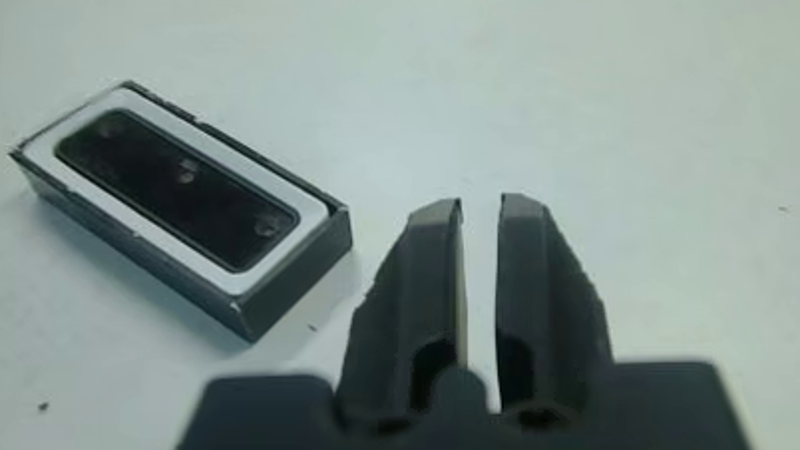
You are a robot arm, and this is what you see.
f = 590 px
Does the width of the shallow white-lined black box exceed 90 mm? No
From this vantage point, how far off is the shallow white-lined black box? 192 mm
